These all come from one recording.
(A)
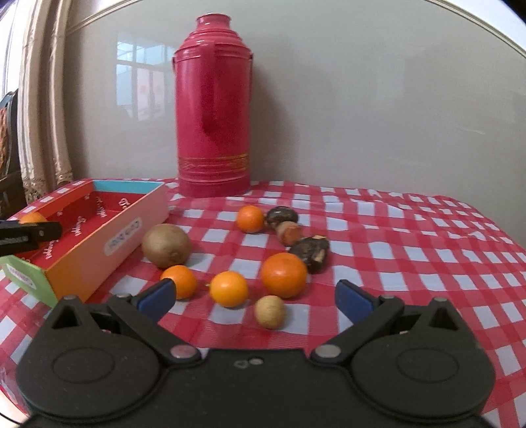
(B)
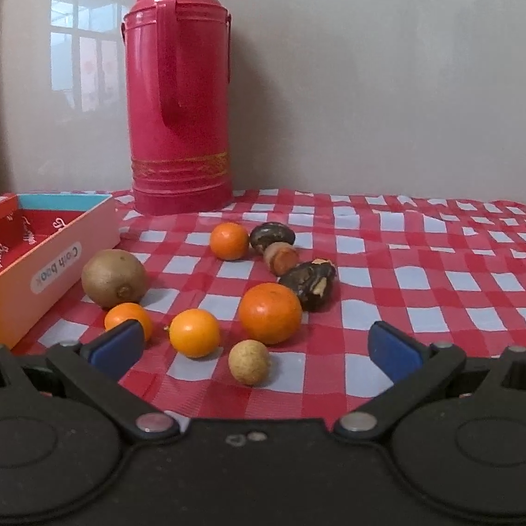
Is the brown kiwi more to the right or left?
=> left
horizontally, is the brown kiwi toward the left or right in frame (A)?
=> left
